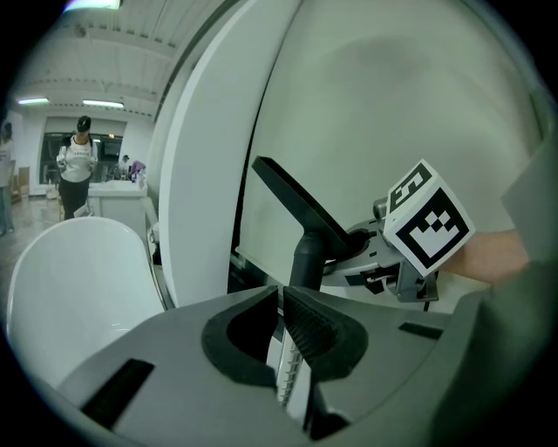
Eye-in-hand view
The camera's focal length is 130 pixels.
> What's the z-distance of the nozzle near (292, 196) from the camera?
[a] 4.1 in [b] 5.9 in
b
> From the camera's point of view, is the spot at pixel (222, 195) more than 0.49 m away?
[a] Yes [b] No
b
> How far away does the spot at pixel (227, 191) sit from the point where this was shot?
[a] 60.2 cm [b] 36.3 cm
b
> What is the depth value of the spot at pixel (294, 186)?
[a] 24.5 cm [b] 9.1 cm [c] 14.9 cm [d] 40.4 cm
c
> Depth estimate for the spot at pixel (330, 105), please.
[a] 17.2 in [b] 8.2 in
b
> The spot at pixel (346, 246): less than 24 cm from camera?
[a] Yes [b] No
a
